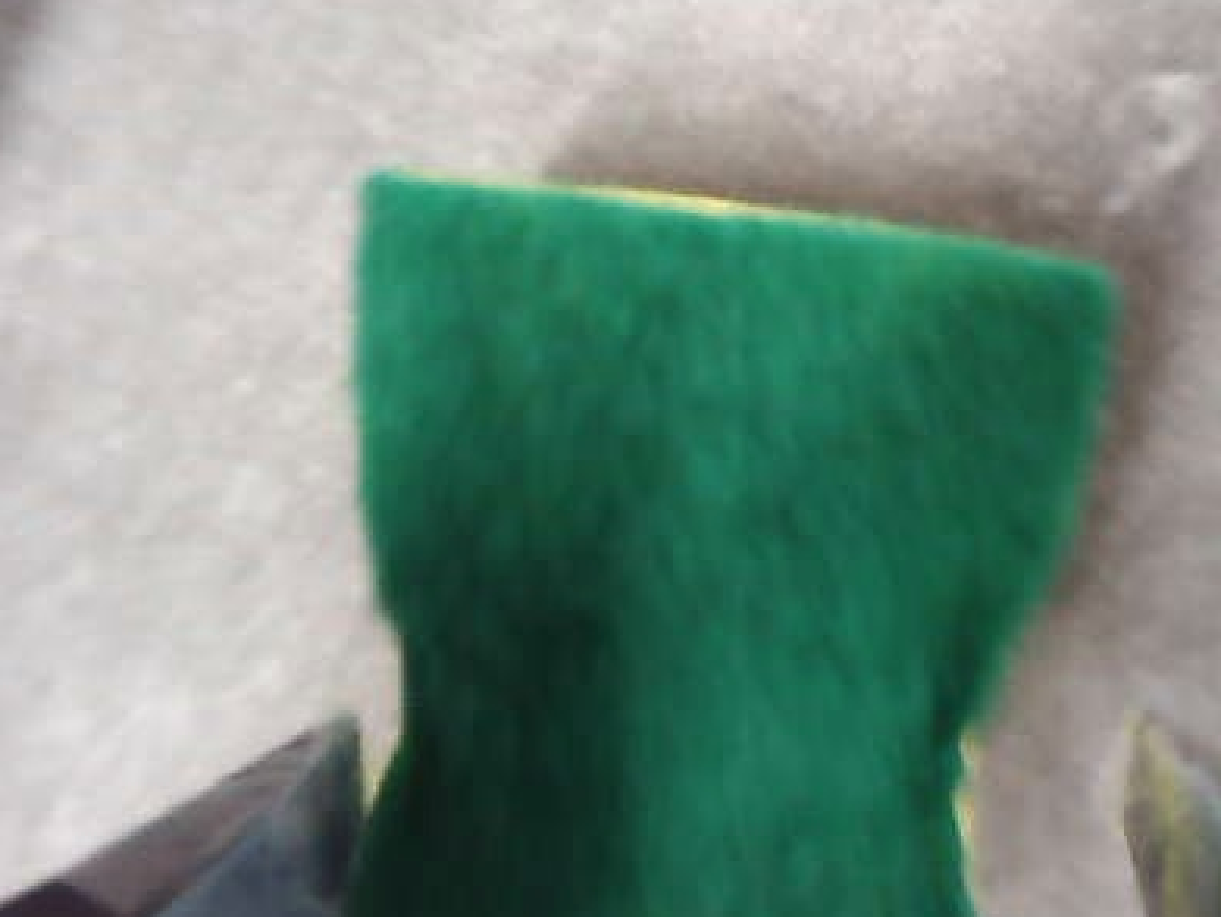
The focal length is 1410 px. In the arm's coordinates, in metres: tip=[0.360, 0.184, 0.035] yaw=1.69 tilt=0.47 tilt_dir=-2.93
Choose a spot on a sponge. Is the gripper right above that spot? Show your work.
Sponge: at (709, 643)
Where the gripper would land: (746, 753)
Gap right in the picture ≈ -0.003 m
Gap up in the picture ≈ 0.010 m
Picture right, in the arm's axes = (cos(yaw), sin(yaw)) = (cos(1.69), sin(1.69)) = (-0.119, 0.993)
Picture up, in the arm's axes = (-sin(yaw), cos(yaw)) = (-0.993, -0.119)
Move = gap right · picture right + gap up · picture up = -0.003 · (-0.119, 0.993) + 0.010 · (-0.993, -0.119) = (-0.010, -0.004) m
New position = tip + move = (0.360, 0.184) + (-0.010, -0.004) = (0.350, 0.180) m
Distance to move = √((-0.010)² + (-0.004)²) = 0.011 m
Lined up (within 0.02 m)? 0.011 < 0.02, so yes
